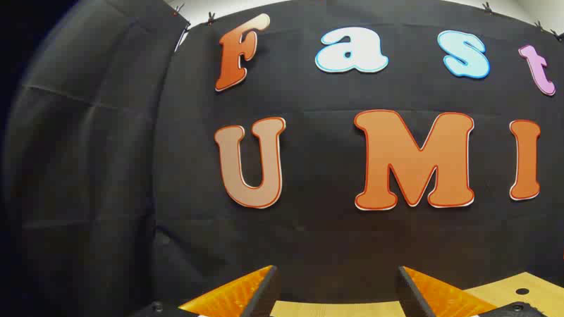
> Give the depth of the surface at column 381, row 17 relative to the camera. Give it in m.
about 0.604 m
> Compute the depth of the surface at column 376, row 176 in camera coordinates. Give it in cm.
about 57.1 cm
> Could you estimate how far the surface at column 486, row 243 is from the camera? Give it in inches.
about 16.7 in
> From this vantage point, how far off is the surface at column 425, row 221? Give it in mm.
about 517 mm
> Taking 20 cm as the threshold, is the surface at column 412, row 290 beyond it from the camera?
nope
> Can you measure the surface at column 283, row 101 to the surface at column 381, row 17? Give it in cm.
about 50.3 cm
